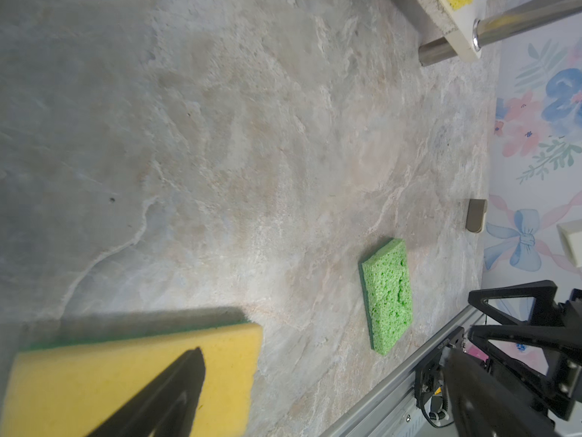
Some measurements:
relative to the camera, is the yellow sponge seen at <69, 384> farther or closer than the green sponge seen at <387, 285>?
closer
On which side of the gripper does the yellow sponge seen at <69, 384> appear in the picture, right or left?
left
From the camera's view, is the green sponge seen at <387, 285> to the left of my hand?
no
As seen in this image, should the gripper go down or up to get clear of the yellow sponge seen at <69, 384>?
up
